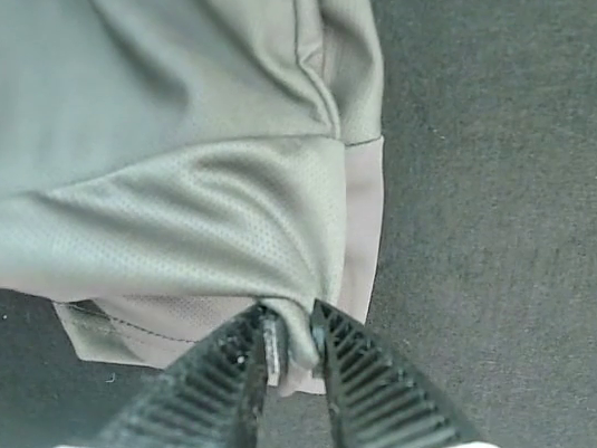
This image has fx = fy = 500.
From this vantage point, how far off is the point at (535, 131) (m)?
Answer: Close to 0.166 m.
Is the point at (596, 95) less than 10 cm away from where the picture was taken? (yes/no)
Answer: No
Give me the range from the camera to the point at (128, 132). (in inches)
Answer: Estimated at 6.1 in.
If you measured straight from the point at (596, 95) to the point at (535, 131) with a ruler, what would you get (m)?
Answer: About 0.022 m apart.
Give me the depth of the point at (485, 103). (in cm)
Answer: Roughly 16.3 cm.
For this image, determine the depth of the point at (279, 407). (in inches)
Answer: I'd estimate 8.1 in.
